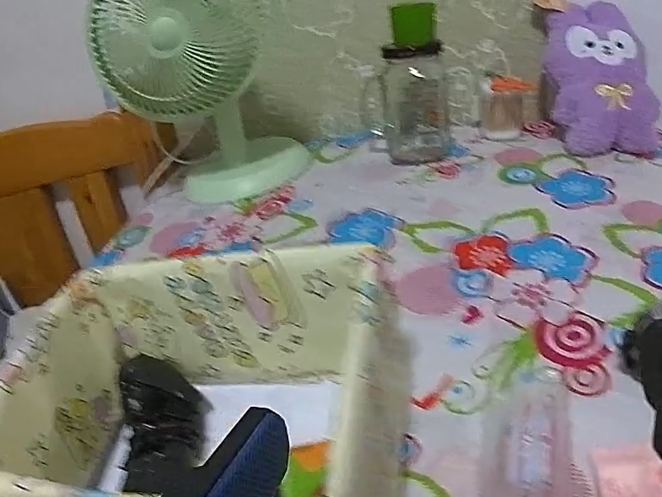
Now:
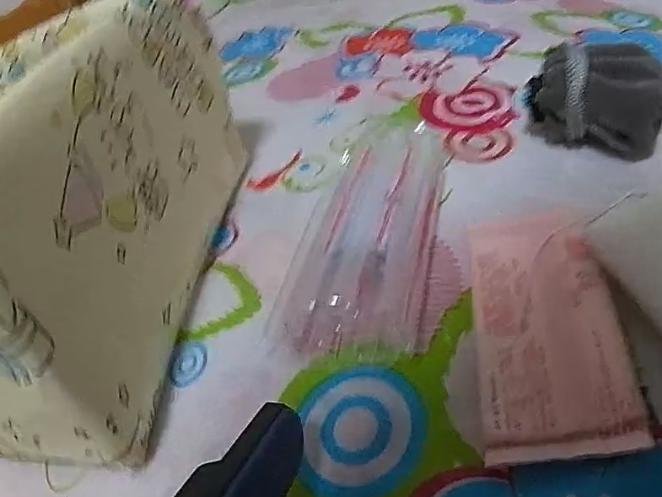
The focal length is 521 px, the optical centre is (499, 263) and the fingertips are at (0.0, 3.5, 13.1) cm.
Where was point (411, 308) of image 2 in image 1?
out of view
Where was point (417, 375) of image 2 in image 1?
out of view
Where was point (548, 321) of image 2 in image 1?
out of view
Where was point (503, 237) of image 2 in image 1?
[618, 465]
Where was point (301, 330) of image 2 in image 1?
out of view
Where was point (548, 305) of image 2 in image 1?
out of view
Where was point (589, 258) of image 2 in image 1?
out of view
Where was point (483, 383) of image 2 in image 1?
out of view
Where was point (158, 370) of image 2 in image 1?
out of view
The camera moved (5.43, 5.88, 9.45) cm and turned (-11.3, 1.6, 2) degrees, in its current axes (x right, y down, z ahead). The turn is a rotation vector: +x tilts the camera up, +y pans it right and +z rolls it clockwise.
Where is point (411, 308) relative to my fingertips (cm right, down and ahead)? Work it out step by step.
Match in image 1: out of view, so can't triangulate
Depth by eye: about 15.5 cm
Right of the camera = (x - centre x) * depth / focal length = (411 - 499) * 15.5 / 521 = -2.6 cm
Down from the camera = (y - centre y) * depth / focal length = (308 - 263) * 15.5 / 521 = 1.3 cm
Offset = (right, down, depth) - fingertips = (-2.6, 1.3, 15.5) - (0.0, 3.5, 13.1) = (-2.6, -2.2, 2.4) cm
Is that point where the fingertips would close? no
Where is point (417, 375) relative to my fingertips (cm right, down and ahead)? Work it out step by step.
Match in image 1: out of view, so can't triangulate
Depth by eye: about 13.8 cm
Right of the camera = (x - centre x) * depth / focal length = (417 - 499) * 13.8 / 521 = -2.2 cm
Down from the camera = (y - centre y) * depth / focal length = (375 - 263) * 13.8 / 521 = 3.0 cm
Offset = (right, down, depth) - fingertips = (-2.2, 3.0, 13.8) - (0.0, 3.5, 13.1) = (-2.2, -0.5, 0.7) cm
Is that point where the fingertips would close? maybe
